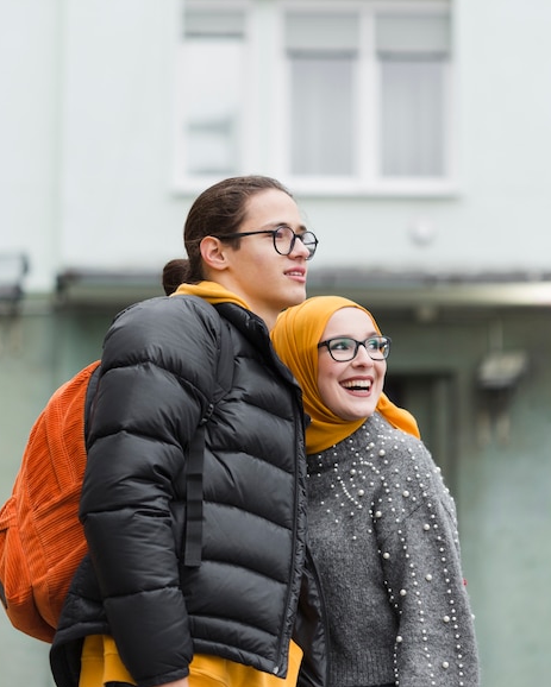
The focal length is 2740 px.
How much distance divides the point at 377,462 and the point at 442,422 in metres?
15.8

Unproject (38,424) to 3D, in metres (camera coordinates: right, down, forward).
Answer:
(-0.55, 0.19, 6.39)

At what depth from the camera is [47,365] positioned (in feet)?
74.1

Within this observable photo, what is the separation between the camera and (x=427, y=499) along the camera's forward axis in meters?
6.83

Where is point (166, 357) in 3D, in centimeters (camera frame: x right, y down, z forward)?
(-24, 3, 597)

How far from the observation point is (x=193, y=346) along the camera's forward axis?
20.0ft

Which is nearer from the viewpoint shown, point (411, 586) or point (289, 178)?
point (411, 586)

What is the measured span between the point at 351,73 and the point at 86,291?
3.60m

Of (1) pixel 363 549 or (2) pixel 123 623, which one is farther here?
(1) pixel 363 549

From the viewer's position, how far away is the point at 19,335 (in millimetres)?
22653

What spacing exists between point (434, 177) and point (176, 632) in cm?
1760

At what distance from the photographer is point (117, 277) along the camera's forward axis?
20544 mm

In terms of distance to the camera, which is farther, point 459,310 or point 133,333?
point 459,310

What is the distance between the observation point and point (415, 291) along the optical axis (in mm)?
21002

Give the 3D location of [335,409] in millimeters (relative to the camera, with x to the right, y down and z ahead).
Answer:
(153, 170, 7071)

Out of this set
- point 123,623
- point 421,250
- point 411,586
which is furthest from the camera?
point 421,250

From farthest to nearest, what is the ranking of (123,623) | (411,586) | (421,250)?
(421,250) → (411,586) → (123,623)

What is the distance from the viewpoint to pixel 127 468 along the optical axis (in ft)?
18.8

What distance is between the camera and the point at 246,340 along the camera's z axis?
6.51 m

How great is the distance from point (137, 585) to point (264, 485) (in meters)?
0.61

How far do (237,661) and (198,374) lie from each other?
0.63 meters

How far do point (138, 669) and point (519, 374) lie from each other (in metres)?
17.2

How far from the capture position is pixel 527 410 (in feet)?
74.9
